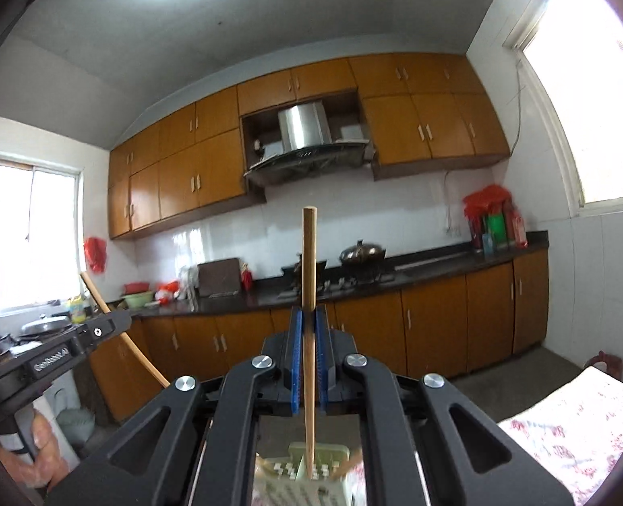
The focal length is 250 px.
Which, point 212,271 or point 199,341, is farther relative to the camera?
point 212,271

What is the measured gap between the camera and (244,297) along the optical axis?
5.663 feet

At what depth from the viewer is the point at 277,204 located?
79.29 inches

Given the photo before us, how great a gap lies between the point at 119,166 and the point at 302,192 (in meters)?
1.917

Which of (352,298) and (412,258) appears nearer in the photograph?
(352,298)

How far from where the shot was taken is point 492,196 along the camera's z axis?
61.01 inches

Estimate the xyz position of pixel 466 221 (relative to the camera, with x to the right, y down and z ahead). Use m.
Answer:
(1.288, -0.261, 1.773)

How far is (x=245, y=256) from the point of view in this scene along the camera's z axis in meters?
2.062

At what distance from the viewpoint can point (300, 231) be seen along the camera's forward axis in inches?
78.28

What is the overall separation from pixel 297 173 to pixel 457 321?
4.956ft

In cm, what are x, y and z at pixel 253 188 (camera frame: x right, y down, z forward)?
(-43.1, -47.9, 178.9)

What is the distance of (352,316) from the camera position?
1.362m

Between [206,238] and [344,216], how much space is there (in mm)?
1235

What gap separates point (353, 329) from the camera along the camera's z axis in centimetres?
136.3

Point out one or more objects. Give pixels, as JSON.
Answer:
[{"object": "holder", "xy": [309, 476]}]

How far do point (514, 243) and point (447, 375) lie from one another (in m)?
1.085

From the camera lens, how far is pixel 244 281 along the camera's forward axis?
77.82 inches

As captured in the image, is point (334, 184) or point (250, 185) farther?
point (334, 184)
